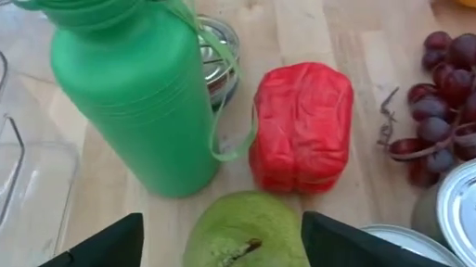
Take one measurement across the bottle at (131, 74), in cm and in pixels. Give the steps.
Actual span: about 6.5 cm
Edge pixels: (84, 114), (190, 26)
Apparent span = sqrt((190 - 84)^2 + (114 - 26)^2) = 138 px
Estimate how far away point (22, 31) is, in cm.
35.7
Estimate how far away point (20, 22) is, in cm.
36.5
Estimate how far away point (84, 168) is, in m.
0.27
